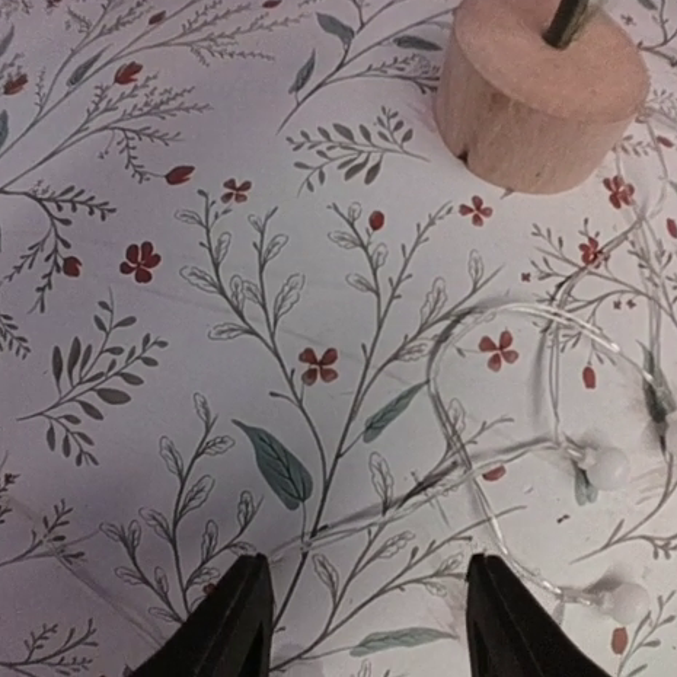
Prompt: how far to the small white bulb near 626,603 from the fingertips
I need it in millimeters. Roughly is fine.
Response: 118 mm

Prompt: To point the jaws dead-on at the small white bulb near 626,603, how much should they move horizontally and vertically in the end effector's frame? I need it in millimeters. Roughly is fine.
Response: right 94 mm, then down 67 mm

